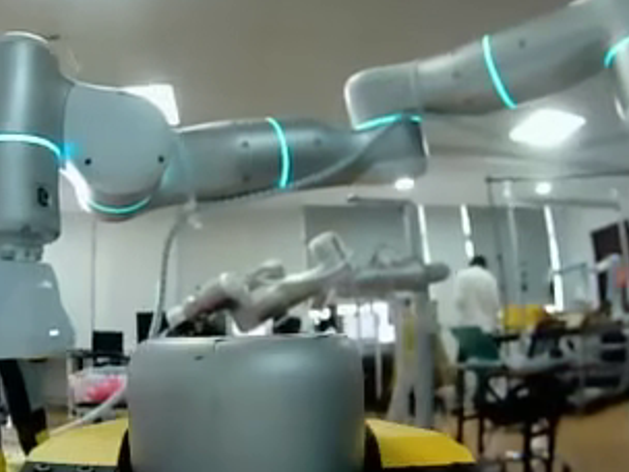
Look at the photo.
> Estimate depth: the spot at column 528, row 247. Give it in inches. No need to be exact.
Maybe 173 inches.
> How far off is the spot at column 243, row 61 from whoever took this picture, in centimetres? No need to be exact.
The spot at column 243, row 61 sits about 269 centimetres away.
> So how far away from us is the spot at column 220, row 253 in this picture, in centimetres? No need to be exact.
It's 464 centimetres away.
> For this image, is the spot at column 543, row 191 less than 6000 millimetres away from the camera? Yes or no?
yes
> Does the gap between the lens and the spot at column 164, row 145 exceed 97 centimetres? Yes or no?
no
